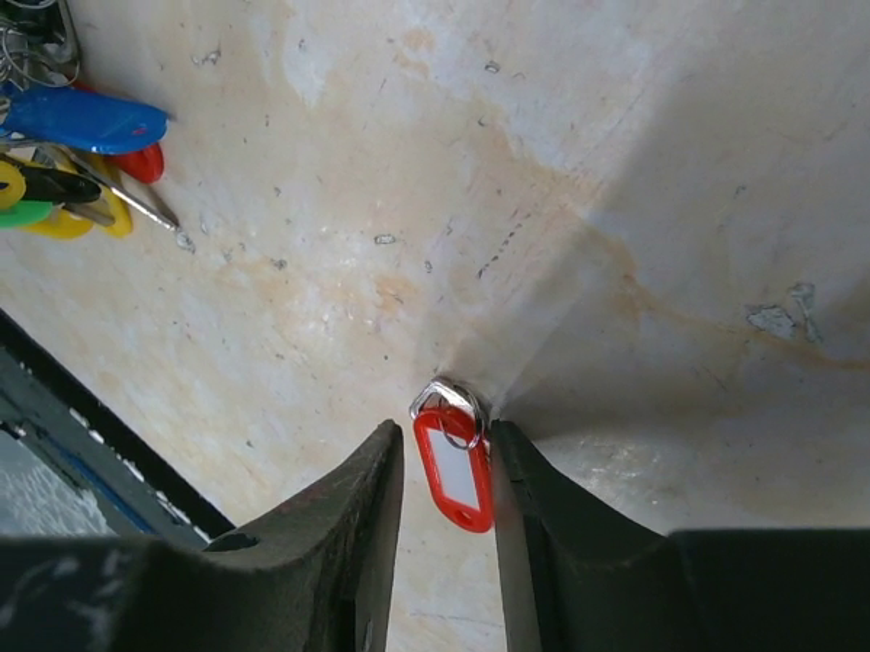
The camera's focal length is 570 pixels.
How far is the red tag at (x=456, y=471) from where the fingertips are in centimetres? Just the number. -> 1.7
